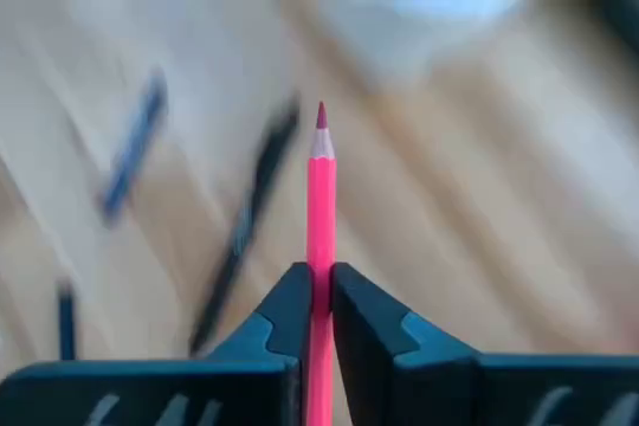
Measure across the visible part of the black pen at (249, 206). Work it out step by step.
Physical span ≈ 14.9 cm
Opposite edges: (190, 352), (294, 98)
Span in the image = √((294 - 190)² + (352 - 98)²) = 274 px
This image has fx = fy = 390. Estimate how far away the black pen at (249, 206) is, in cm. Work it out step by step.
Depth = focal length × physical span / span in the image = 390 × 14.9 / 274 = 21.2 cm
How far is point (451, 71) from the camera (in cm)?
22.2
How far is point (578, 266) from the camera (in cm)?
20.3
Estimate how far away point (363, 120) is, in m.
0.22
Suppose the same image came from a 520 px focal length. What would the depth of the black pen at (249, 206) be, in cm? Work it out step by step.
Depth = focal length × physical span / span in the image = 520 × 14.9 / 274 = 28.3 cm
